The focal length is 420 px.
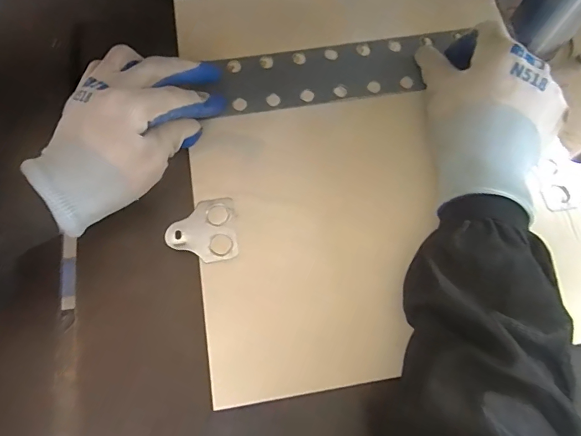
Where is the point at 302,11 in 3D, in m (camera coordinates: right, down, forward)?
(0.011, -0.201, 0.400)

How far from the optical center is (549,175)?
1.128ft

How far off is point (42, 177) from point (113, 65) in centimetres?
9.9

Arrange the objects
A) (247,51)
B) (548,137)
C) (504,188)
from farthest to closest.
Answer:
(247,51)
(548,137)
(504,188)

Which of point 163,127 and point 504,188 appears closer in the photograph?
point 504,188

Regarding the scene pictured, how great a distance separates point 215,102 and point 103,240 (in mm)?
138

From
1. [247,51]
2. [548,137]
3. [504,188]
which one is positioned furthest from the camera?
[247,51]

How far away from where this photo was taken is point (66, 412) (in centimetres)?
28.8

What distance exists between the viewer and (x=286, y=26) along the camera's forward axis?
395 mm

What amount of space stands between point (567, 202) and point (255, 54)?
0.29m

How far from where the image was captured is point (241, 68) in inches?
14.55

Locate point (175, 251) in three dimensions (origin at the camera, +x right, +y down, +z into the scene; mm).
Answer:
(-87, 25, 315)

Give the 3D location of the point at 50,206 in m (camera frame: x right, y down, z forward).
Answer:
(-0.160, -0.008, 0.277)

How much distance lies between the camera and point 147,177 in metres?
0.30

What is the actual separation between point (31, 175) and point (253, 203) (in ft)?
0.51

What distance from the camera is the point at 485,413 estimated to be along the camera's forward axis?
219 millimetres

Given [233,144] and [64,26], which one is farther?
[64,26]

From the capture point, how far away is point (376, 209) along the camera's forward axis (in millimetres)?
315

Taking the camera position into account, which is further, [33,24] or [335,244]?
[33,24]

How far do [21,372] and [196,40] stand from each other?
301mm

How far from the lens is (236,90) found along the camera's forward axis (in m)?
0.36

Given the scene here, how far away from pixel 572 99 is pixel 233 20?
43.7cm

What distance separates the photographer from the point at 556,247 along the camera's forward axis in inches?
12.93
